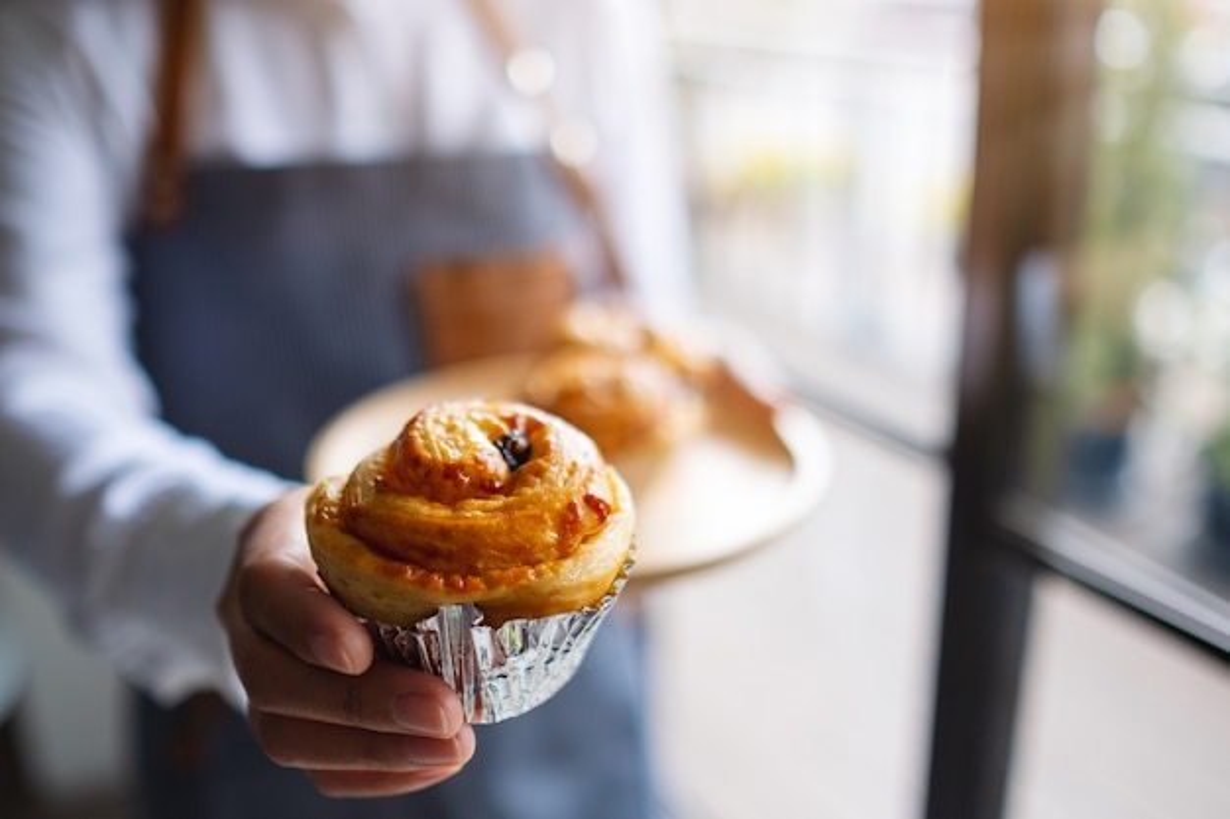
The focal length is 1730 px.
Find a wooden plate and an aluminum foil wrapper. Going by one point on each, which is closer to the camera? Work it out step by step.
Wooden plate: at (670, 497), depth ≈ 71.8 cm
Aluminum foil wrapper: at (498, 653), depth ≈ 47.9 cm
Compare the depths: 47.9 < 71.8
Answer: aluminum foil wrapper
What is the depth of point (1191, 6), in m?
0.84
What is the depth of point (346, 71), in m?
0.86
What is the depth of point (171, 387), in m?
0.83
